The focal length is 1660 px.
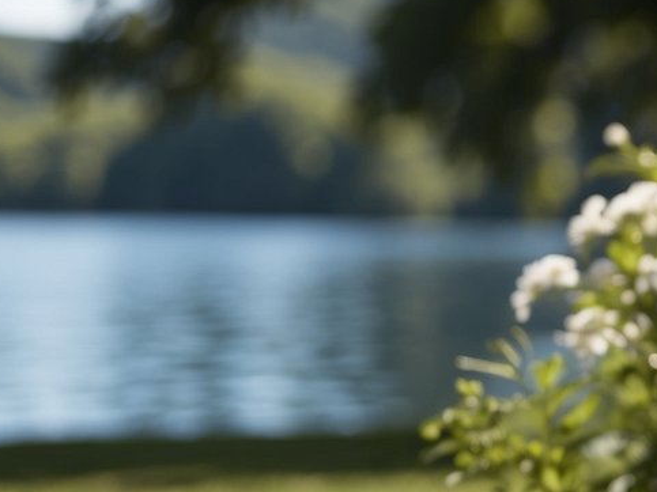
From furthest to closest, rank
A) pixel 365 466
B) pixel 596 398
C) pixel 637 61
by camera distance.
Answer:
pixel 637 61 > pixel 365 466 > pixel 596 398

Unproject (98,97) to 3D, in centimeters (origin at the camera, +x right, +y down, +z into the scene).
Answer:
(-258, -168, 1901)

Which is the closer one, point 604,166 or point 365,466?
point 604,166

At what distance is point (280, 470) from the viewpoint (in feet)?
48.2

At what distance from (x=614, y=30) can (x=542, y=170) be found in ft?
8.91

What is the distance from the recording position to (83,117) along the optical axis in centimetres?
1954

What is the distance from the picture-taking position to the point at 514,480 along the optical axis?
4653 millimetres

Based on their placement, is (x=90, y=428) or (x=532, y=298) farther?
(x=90, y=428)

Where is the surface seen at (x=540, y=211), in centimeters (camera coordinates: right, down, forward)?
(304, -50, 2373)

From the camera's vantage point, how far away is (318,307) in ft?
188

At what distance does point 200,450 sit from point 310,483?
122 inches

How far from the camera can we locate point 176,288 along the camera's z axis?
7235 centimetres

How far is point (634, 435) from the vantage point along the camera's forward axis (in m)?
4.75

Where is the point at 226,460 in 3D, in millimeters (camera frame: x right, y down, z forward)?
(-958, 2019, 15714)

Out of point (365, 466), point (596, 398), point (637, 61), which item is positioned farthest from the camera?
point (637, 61)

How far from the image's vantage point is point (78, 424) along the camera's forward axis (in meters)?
26.1

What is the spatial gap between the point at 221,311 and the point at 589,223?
52.3 m

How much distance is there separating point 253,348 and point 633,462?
36062 millimetres

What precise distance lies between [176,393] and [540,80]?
12.1m

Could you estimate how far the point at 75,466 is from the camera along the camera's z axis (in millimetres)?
15425

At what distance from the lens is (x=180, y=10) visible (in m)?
17.9

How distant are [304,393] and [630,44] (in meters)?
10.7
